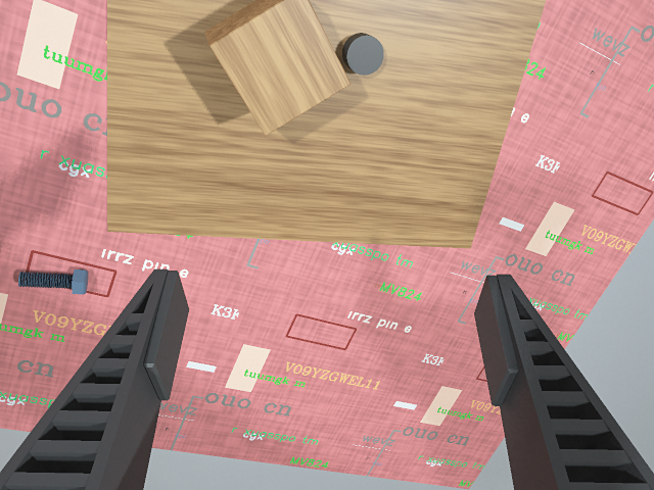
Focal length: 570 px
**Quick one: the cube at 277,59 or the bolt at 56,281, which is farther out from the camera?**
The bolt.

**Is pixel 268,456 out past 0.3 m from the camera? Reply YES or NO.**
YES.

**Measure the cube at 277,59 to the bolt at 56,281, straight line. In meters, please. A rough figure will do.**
0.20 m.

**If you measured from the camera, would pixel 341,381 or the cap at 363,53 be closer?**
The cap at 363,53.

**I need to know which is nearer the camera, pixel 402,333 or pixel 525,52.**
Pixel 525,52.

